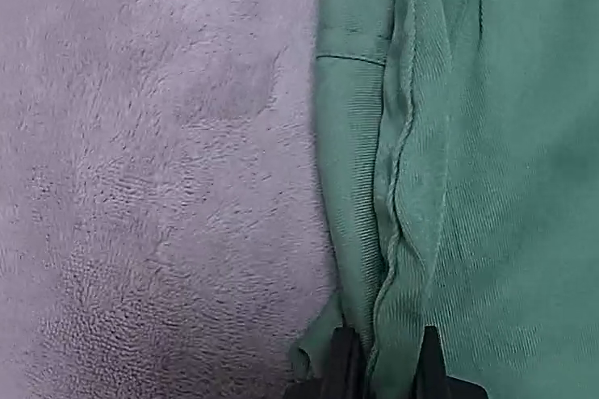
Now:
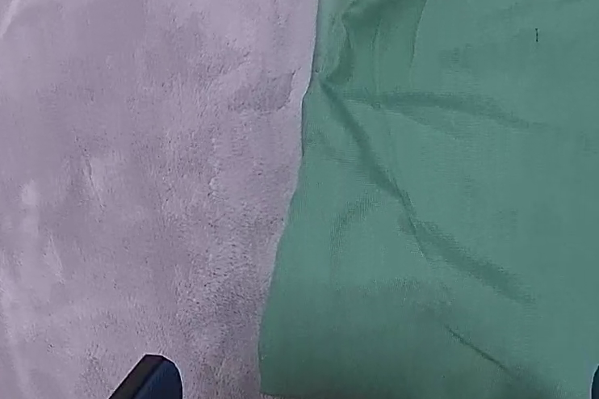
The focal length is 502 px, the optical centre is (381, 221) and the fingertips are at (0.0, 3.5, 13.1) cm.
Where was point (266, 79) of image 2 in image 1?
[235, 67]
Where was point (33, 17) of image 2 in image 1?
out of view
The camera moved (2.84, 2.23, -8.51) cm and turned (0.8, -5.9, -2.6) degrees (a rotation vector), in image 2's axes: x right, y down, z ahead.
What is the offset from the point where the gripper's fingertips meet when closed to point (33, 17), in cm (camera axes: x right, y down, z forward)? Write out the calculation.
Match in image 1: out of view, so can't triangulate
Depth ≈ 21.0 cm
Right of the camera ≈ -19.2 cm
Down from the camera ≈ -11.2 cm
From the fingertips = (right, down, depth) - fingertips = (-19.2, -11.2, 21.0) - (0.0, 3.5, 13.1) = (-19.2, -14.7, 7.9) cm
Between the fingers? no
